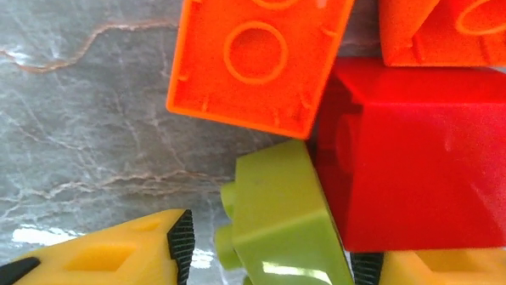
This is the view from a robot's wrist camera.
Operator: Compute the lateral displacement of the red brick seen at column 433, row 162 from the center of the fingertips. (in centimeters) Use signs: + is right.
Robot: 2.9
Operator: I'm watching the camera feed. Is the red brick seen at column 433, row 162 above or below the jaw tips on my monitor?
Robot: above
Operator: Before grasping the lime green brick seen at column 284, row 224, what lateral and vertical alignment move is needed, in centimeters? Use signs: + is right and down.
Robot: 0.2, -2.4
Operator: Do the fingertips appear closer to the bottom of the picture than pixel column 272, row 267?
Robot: no
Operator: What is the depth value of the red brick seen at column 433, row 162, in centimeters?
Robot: 5.9
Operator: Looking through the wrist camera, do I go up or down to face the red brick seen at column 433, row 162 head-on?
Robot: up
